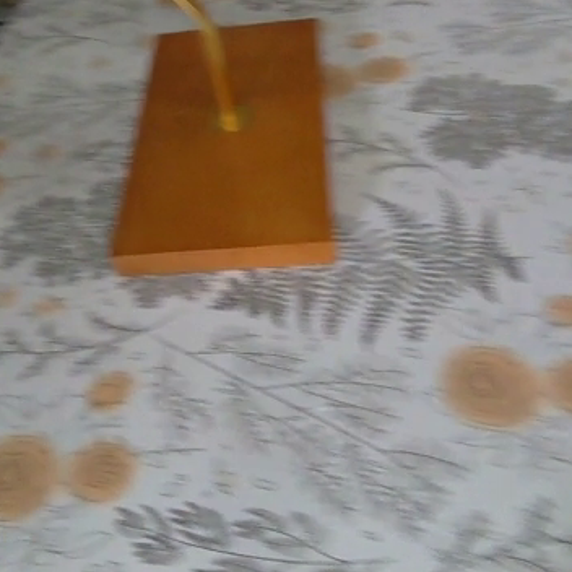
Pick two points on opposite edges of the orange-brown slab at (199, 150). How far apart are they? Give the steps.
Physical size ≈ 11.5 cm
Opposite edges: (133, 156), (323, 141)
Size in the image = √((323 - 133)² + (156 - 141)²) = 191 px
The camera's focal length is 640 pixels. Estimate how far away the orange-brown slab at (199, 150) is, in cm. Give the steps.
Depth = focal length · physical size / size in the image = 640 · 11.5 / 191 = 38.5 cm
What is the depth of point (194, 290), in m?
0.337
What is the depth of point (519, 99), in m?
0.399
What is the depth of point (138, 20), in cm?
52.2
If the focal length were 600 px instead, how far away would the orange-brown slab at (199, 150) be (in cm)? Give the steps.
Depth = focal length · physical size / size in the image = 600 · 11.5 / 191 = 36.1 cm
